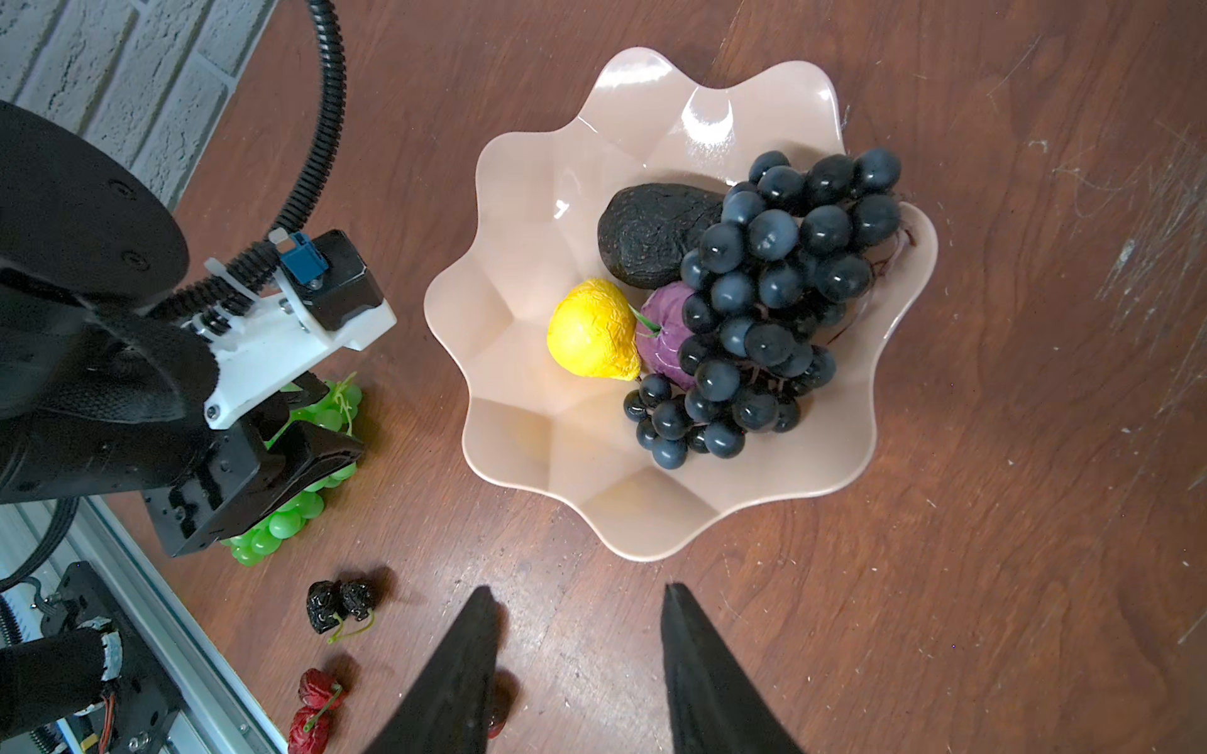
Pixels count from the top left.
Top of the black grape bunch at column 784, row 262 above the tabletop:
10.9 centimeters
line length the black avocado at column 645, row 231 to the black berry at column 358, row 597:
29.8 centimeters
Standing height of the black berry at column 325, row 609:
2.6 centimeters
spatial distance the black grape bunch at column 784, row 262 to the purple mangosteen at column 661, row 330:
6.6 centimeters
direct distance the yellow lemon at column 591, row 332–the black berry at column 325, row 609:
26.6 centimeters
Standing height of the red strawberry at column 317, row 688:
2.5 centimeters
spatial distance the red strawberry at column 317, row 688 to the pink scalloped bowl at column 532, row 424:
23.4 centimeters
